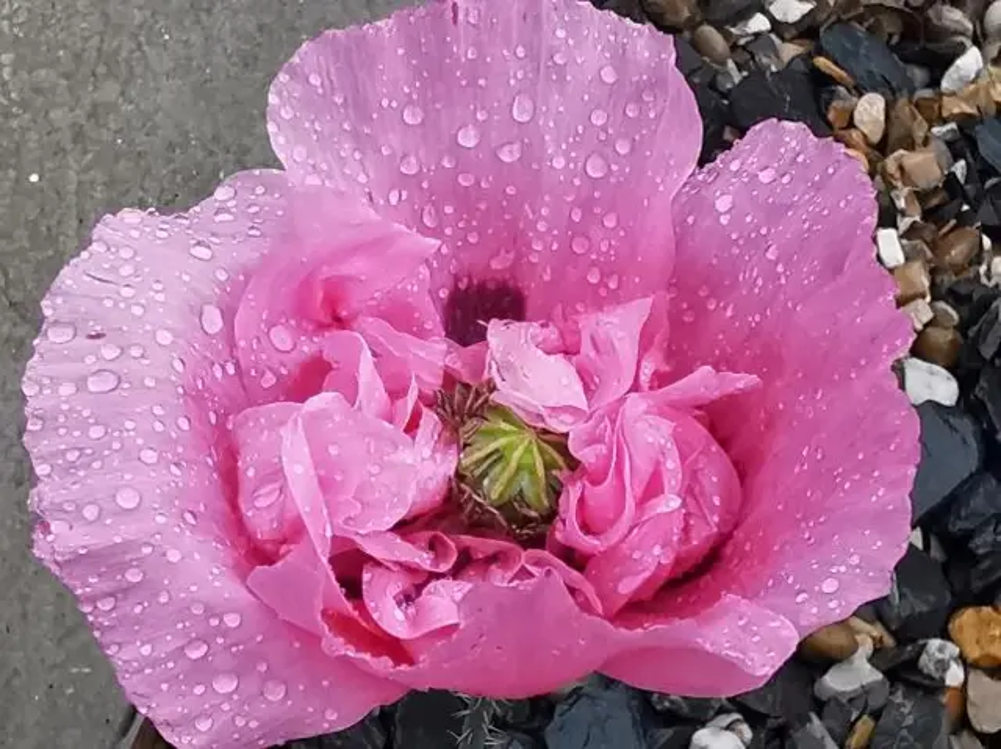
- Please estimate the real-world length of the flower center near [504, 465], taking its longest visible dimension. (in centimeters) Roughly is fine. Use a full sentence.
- The length of the flower center near [504, 465] is about 2 centimetres.
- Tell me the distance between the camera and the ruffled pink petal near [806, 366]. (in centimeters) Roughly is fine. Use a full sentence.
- The estimated depth of the ruffled pink petal near [806, 366] from the camera is 31 centimetres.
